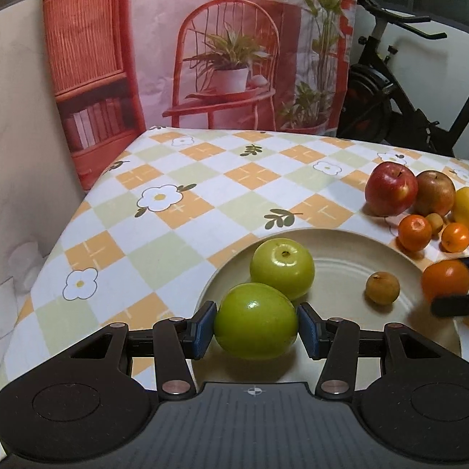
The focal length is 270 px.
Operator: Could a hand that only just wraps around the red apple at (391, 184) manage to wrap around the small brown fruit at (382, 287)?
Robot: yes
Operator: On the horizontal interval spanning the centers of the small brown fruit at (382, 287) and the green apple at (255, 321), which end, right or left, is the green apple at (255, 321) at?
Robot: left
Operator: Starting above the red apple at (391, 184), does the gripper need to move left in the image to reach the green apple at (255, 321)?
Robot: yes
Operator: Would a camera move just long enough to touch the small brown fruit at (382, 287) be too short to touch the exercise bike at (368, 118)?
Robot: yes
